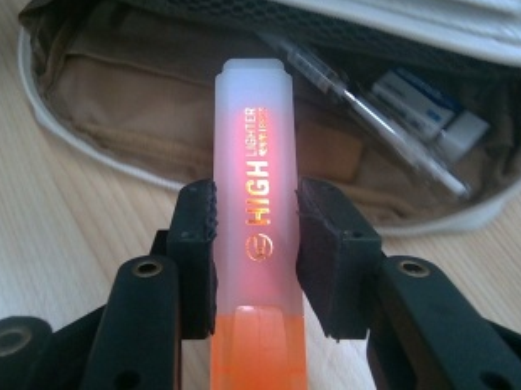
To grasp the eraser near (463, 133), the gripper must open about eleven millimetres.
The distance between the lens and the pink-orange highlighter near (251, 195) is ninety-one millimetres.
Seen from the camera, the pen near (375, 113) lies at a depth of one hundred forty-two millimetres.
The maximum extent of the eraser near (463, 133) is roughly nineteen millimetres.
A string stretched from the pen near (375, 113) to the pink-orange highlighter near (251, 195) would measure seventy-nine millimetres.
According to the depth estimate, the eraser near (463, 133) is one hundred thirty-seven millimetres from the camera.
